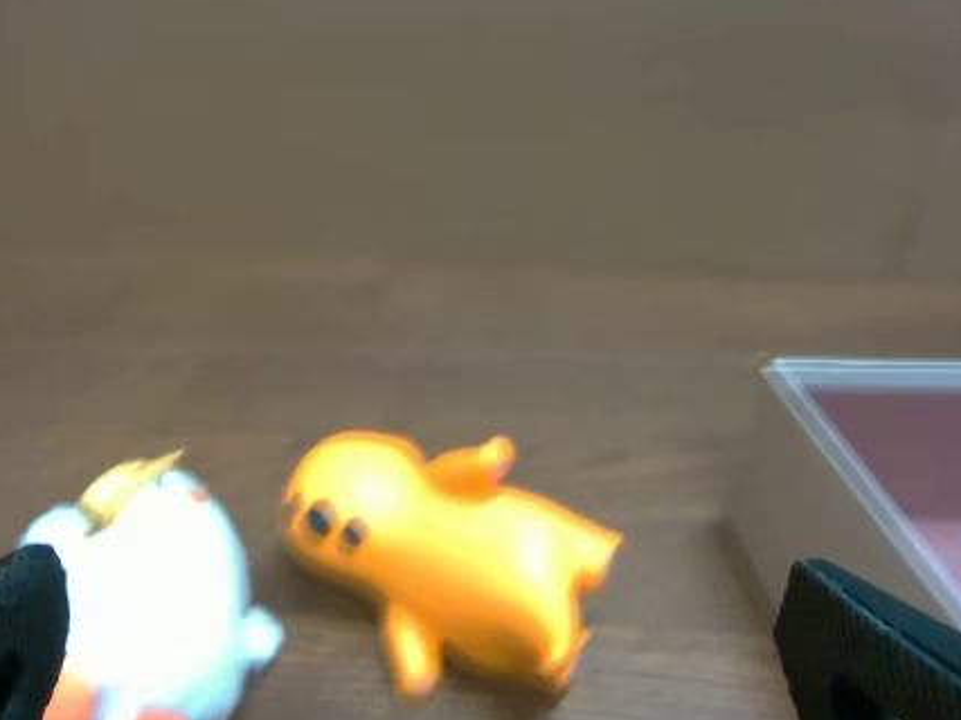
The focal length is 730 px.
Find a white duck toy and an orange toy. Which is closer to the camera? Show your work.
White duck toy: pixel (172, 637), depth ≈ 22.8 cm
Orange toy: pixel (478, 561), depth ≈ 26.4 cm
Depths: 22.8 < 26.4
Closer to the camera: white duck toy
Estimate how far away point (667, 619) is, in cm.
30.8
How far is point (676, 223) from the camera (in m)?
0.606
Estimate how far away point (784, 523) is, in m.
0.302
